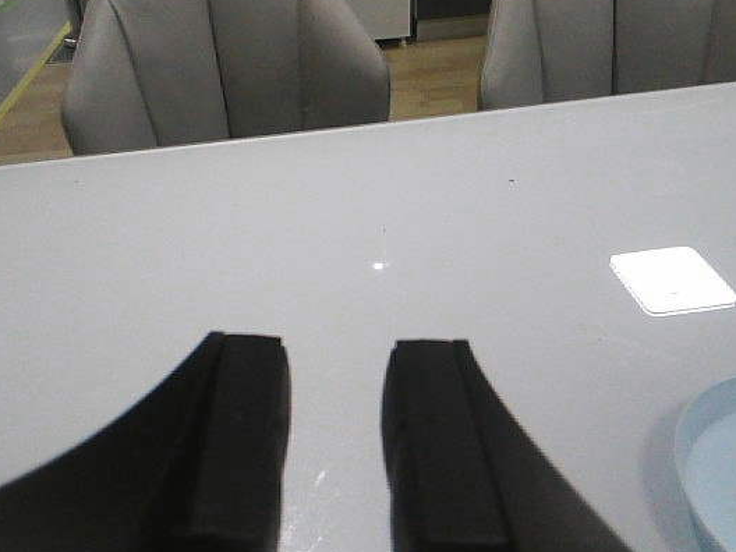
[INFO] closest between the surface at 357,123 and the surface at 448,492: The surface at 448,492
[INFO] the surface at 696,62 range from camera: 103 cm
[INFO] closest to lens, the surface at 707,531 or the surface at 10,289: The surface at 707,531
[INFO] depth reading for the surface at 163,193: 75 cm
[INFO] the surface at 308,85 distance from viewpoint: 106 cm
